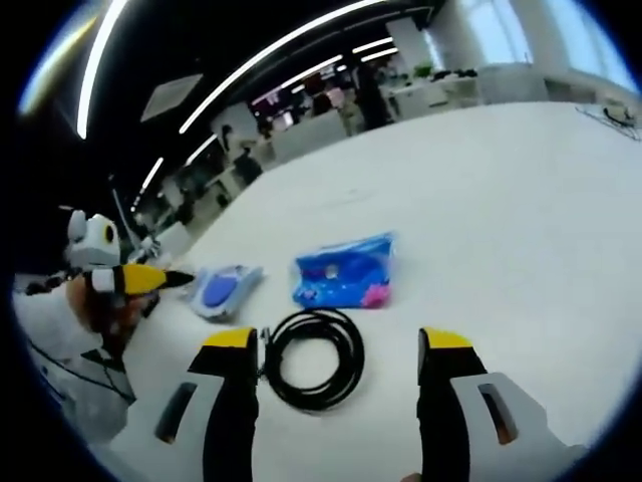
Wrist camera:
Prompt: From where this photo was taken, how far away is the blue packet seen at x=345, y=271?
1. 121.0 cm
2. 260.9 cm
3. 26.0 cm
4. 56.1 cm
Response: 3

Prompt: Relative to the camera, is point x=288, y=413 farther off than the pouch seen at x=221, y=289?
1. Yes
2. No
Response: 2

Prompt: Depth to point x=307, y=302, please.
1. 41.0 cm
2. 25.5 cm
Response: 2

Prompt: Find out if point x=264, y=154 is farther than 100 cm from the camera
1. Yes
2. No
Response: 1

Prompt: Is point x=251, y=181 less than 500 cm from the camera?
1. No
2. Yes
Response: 2

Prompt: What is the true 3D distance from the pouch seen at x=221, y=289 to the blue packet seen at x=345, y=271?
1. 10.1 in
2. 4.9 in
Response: 1

